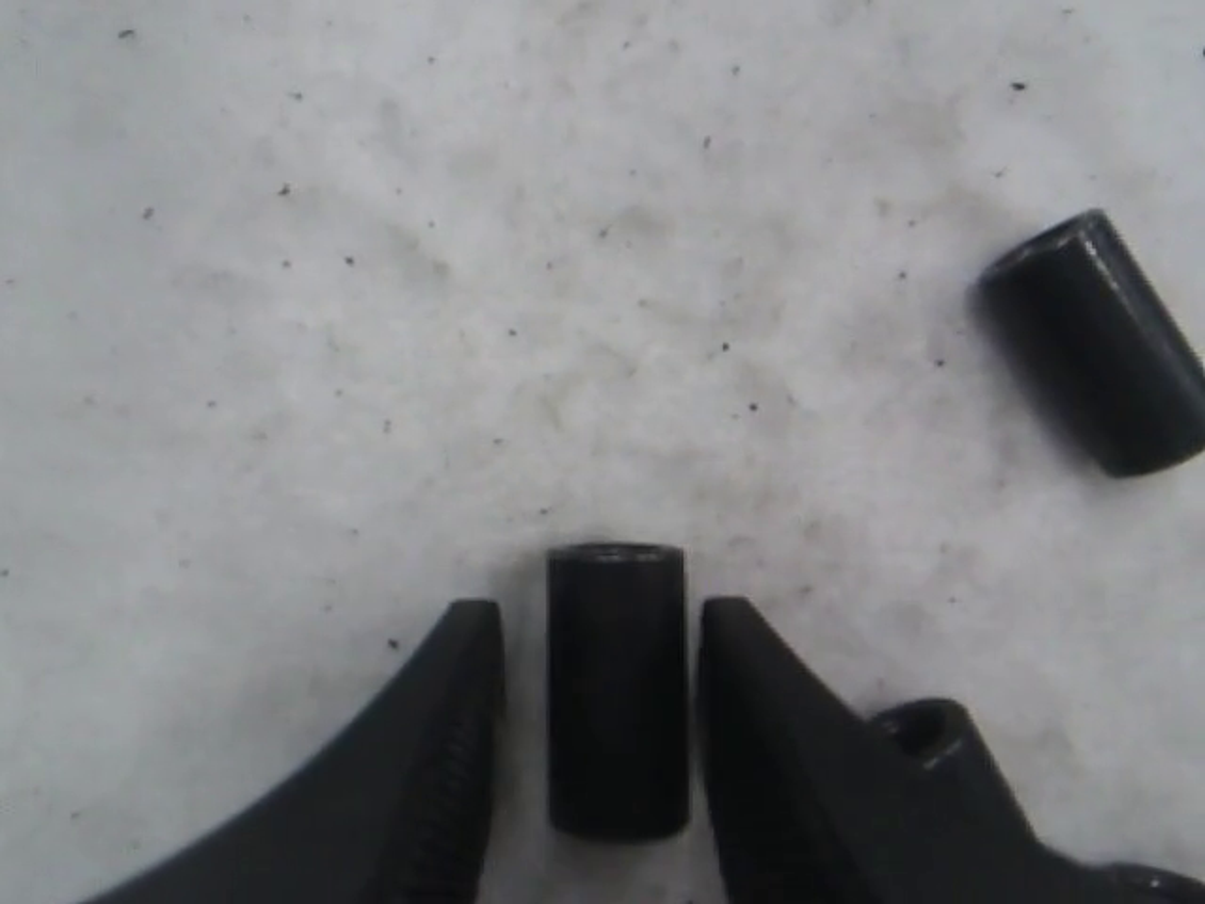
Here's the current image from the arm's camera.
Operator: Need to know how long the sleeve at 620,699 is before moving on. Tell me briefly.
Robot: It comes to about 3.4 cm.
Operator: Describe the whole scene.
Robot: Several black, tube-like cylinders lie on a pale, mottled surface scattered with small dark specks. Two dark gripper fingers reach in from the bottom, with one cylinder between them. The others are toward the right side, some partly cut off or hidden.
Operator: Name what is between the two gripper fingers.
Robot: A black cylinder
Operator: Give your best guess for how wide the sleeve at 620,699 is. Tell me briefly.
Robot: Maybe 1.7 cm.
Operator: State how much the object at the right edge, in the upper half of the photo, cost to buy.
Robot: I can't tell its price from a photo.
